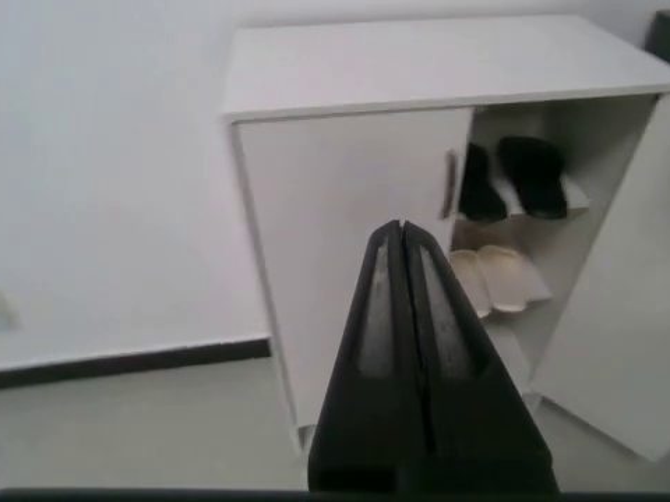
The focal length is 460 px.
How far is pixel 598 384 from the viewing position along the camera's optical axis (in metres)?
0.763

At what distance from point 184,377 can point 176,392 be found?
0.039 meters

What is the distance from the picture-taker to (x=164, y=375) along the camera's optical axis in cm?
109.8

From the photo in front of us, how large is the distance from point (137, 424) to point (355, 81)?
0.903 meters

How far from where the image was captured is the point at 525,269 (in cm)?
84.6

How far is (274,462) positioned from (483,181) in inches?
27.64

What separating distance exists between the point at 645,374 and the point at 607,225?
275 mm

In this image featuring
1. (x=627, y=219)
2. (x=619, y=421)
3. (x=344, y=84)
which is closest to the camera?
(x=344, y=84)

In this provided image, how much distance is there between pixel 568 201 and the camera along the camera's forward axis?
0.654 m

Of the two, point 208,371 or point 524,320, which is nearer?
point 524,320

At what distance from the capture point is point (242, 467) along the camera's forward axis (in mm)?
950

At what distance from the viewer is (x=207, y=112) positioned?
0.708 meters

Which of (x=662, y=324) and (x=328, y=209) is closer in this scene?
(x=328, y=209)

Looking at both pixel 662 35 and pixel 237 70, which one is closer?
pixel 237 70

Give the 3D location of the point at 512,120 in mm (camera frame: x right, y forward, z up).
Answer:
(310, 780, 227)

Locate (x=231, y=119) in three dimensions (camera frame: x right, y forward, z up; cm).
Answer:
(-9.4, 42.8, 12.1)

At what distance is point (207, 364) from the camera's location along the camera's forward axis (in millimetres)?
1111

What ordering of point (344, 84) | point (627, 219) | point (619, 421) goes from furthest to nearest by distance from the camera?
point (619, 421)
point (627, 219)
point (344, 84)

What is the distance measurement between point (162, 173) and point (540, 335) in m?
0.736

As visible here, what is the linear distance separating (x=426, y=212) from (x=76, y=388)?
962 millimetres

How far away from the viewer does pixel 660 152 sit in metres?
0.516

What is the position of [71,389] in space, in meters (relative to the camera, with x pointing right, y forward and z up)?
(-0.599, 1.084, -0.318)

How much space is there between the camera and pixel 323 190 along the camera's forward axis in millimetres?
493
